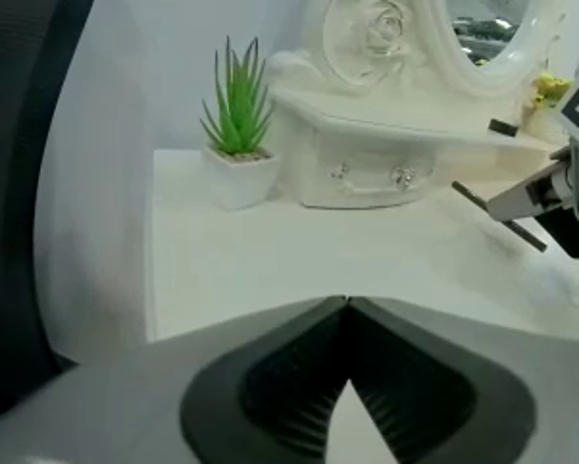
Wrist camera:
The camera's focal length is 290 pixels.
Q: Measure how far the spot at pixel (281, 54) and the spot at pixel (77, 232) are from each other. (Unit: mm)
A: Approximately 373 mm.
Q: Depth estimate for the spot at pixel (281, 54), please. (Unit: mm)
A: Approximately 287 mm.
Q: How far off is the spot at pixel (356, 112) from whoever took this picture (mm)?
A: Approximately 246 mm.
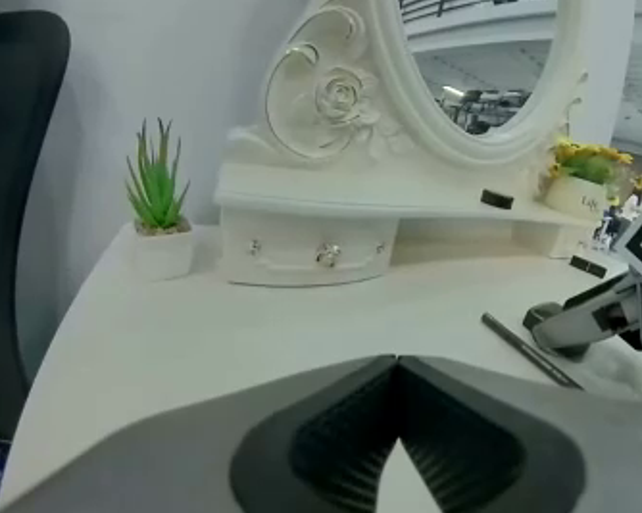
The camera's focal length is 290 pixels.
Q: Measure how far the spot at pixel (554, 377) and the spot at pixel (454, 18) are from each other. (Unit: mm)
A: Approximately 4985 mm.
Q: Depth estimate for the spot at pixel (135, 325), please. (Unit: mm)
A: Approximately 211 mm.
Q: How far off is the spot at pixel (454, 460) from whoever took this picture (mm)?
A: Approximately 75 mm.
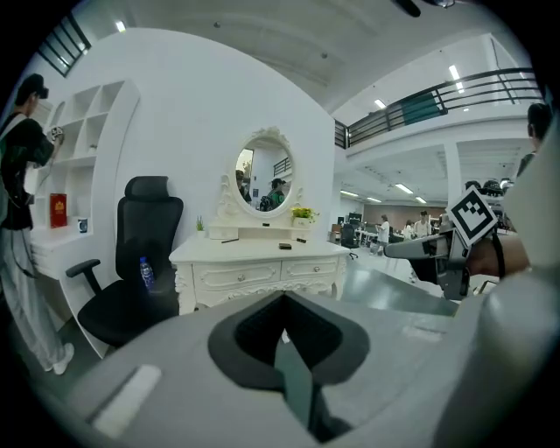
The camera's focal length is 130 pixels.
Q: Measure how far the spot at pixel (349, 113) and the spot at pixel (199, 237) are from each other. (Unit: mm)
A: Approximately 4389 mm.
Q: Depth estimate for the spot at pixel (349, 113), please. (Unit: mm)
A: Approximately 2706 mm.
Q: How far off is the spot at pixel (228, 117) from whoever took this picture (mm)?
A: Approximately 813 mm.
